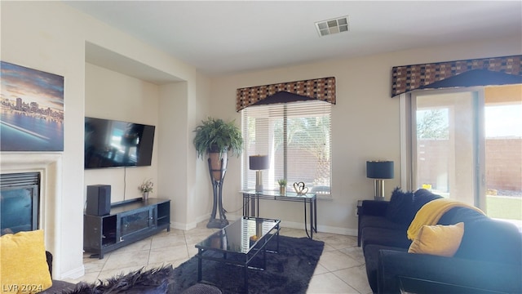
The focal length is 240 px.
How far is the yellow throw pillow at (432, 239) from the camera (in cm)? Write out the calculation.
Edges: (411, 241), (461, 241)
Actual span: about 33.9 cm
Apparent span = 461 - 411 = 50 px
Distance = focal length * actual span / apparent span = 240 * 33.9 / 50 = 162.7 cm
